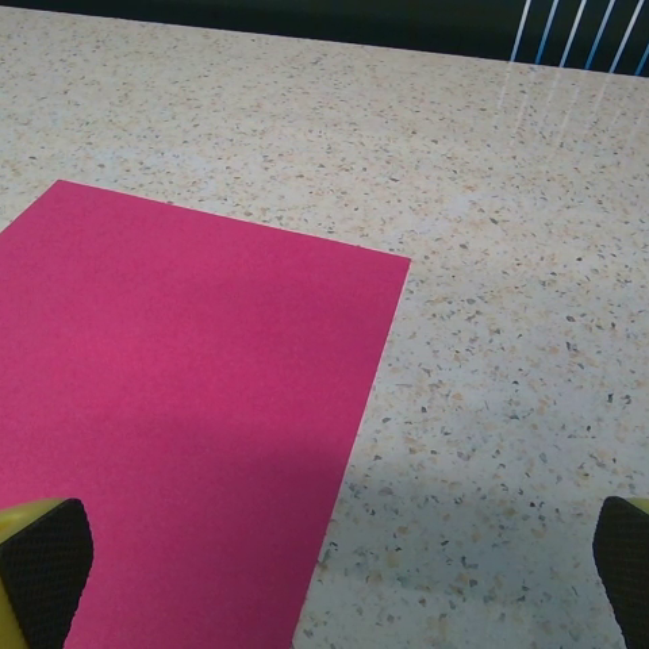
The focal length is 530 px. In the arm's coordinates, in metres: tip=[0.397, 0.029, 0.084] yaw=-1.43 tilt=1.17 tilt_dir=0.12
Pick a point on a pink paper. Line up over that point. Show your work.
Pink paper: pixel (160, 364)
Going straight down, the gripper lands at: (331, 622)
Gap right in the image ≈ -0.066 m
Gap up in the image ≈ 0.089 m
Image right, in the arm's axes = (cos(yaw), sin(yaw)) = (cos(-1.43), sin(-1.43)) = (0.140, -0.990)
Image up, in the arm's axes = (-sin(yaw), cos(yaw)) = (0.990, 0.140)
Move = gap right · image right + gap up · image up = -0.066 · (0.140, -0.990) + 0.089 · (0.990, 0.140) = (0.079, 0.078) m
Target = tip + move = (0.397, 0.029) + (0.079, 0.078) = (0.476, 0.107) m
Distance to move = √(0.079² + 0.078²) = 0.111 m
Lined up before the move (within 0.02 m)? 0.111 ≥ 0.02, so no
